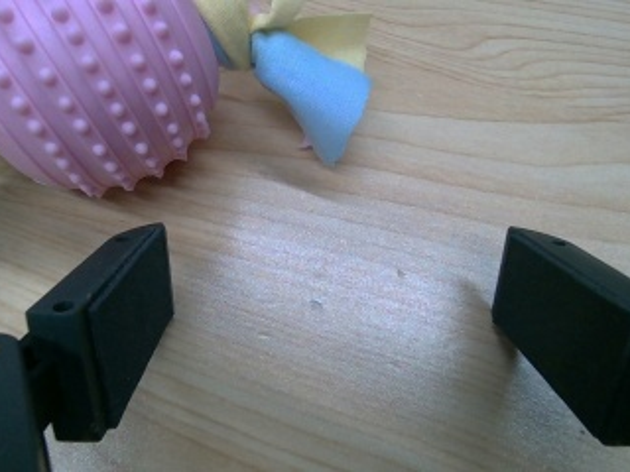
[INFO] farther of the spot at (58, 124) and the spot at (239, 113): spot at (239, 113)
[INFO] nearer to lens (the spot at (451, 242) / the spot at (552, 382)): spot at (552, 382)
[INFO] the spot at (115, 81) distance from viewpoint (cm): 7.7
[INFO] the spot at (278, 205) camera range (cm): 11.4
